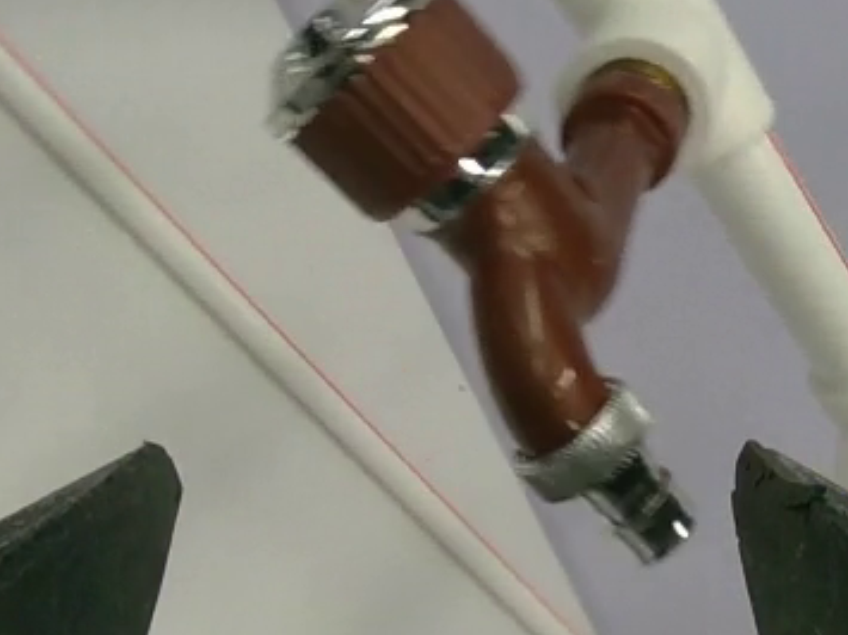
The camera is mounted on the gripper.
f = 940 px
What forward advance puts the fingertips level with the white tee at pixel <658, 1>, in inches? 4.9 in
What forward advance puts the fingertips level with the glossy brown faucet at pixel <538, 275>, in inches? 1.2 in
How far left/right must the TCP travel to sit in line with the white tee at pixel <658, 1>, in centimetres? 4.7 cm right
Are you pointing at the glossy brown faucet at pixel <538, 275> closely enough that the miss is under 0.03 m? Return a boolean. true
